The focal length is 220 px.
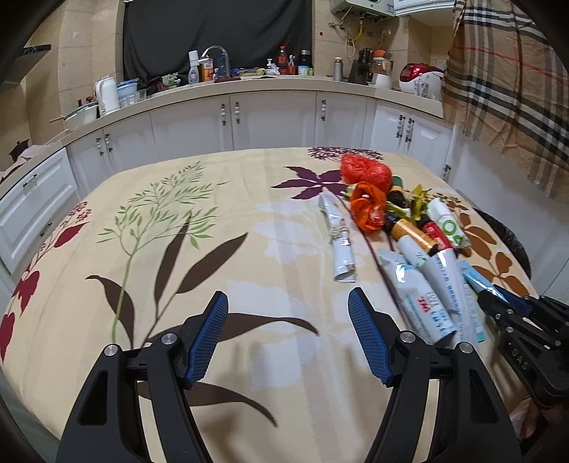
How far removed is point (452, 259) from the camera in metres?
0.14

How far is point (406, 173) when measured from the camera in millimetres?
368

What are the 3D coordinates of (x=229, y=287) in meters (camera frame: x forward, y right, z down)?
(0.176, -0.049, 0.041)

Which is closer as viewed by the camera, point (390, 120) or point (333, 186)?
point (333, 186)

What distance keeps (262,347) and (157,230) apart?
19.2 cm

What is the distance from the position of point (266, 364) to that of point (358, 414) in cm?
7.0

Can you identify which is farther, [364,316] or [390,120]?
[390,120]

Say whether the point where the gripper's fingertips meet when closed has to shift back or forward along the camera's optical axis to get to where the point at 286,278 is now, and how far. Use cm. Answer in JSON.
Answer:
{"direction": "forward", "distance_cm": 5.5}

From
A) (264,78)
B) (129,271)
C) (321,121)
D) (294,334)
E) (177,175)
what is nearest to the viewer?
(294,334)

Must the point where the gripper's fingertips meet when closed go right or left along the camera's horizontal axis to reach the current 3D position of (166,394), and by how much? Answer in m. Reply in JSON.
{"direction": "left", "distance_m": 0.036}

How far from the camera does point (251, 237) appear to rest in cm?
22.6

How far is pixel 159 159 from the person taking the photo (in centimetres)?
101.9

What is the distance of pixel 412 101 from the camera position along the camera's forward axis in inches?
27.57

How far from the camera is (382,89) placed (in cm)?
87.1

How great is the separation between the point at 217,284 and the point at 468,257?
11.19 inches

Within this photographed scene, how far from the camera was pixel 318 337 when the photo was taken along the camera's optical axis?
0.471ft

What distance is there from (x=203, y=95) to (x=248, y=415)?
117.9 cm

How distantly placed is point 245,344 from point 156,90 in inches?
72.20

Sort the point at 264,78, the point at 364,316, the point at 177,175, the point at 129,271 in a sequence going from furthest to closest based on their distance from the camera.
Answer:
1. the point at 264,78
2. the point at 177,175
3. the point at 129,271
4. the point at 364,316

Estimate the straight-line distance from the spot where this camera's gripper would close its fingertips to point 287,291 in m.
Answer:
0.05

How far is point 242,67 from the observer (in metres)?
1.23

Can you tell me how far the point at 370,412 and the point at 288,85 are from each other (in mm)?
1180

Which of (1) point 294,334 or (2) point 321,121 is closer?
(1) point 294,334

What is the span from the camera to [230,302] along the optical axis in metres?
0.17

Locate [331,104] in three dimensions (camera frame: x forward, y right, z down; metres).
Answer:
(1.000, 0.237, -0.728)

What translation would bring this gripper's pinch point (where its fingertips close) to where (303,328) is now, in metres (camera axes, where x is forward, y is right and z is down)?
(0.019, 0.011, 0.030)

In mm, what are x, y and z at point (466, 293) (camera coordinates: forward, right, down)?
(126, 142, 43)
